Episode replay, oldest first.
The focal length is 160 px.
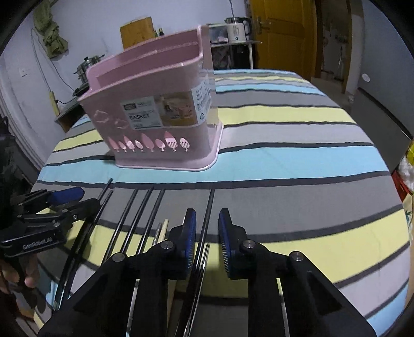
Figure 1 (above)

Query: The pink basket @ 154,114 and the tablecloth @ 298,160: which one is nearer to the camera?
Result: The pink basket
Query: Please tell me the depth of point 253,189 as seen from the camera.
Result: ~0.143 m
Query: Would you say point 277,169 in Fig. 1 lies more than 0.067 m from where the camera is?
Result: Yes
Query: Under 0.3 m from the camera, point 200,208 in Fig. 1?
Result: Yes
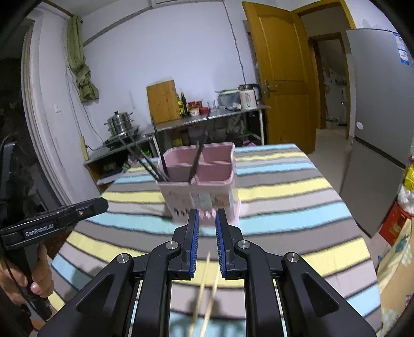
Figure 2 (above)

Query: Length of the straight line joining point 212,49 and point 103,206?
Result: ~1.872 m
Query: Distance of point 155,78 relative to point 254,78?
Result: ~1.139 m
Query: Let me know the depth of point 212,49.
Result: ~1.372 m
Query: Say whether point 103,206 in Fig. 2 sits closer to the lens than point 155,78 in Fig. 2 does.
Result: Yes
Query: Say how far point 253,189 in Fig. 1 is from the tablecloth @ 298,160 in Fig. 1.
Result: ~0.062 m
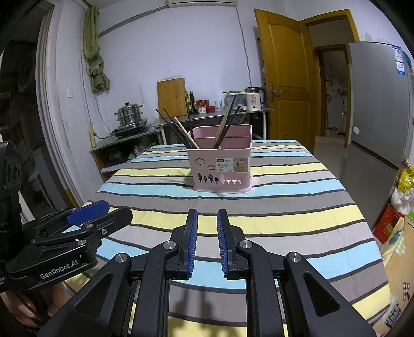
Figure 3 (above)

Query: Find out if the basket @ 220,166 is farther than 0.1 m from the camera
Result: Yes
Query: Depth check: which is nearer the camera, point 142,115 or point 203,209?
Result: Point 203,209
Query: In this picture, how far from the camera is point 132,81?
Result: ~1.440 m
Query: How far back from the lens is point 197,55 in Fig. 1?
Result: ~0.113 m
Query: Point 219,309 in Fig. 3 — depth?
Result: ~0.149 m
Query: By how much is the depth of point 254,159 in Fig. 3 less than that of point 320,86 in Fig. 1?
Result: 1.335 m
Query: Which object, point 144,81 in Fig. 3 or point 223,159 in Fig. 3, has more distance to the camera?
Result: Point 144,81 in Fig. 3
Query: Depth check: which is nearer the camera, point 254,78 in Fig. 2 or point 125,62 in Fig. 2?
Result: Point 125,62 in Fig. 2
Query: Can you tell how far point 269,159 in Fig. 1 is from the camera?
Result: ~0.159 m
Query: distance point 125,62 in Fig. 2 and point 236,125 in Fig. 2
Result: ~1.459 m
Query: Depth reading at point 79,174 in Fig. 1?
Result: ~0.205 m
